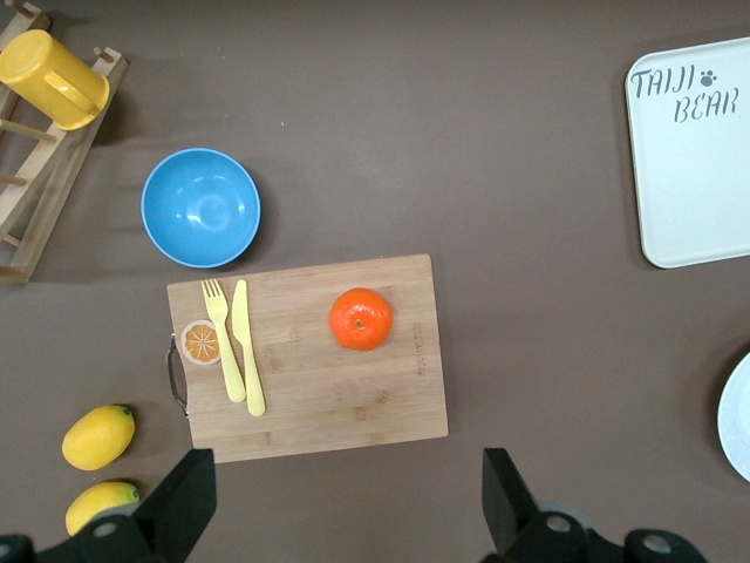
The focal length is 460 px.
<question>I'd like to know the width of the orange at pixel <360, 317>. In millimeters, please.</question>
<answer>Approximately 73 millimeters.</answer>
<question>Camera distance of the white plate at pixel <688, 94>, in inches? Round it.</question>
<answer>22 inches from the camera.</answer>
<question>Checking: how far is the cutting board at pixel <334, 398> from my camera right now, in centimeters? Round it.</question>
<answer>It's 58 centimeters away.</answer>
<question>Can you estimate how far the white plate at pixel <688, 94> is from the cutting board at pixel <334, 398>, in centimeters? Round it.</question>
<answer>They're about 59 centimeters apart.</answer>
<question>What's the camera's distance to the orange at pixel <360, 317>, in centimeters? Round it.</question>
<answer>The orange at pixel <360, 317> sits about 51 centimeters away.</answer>
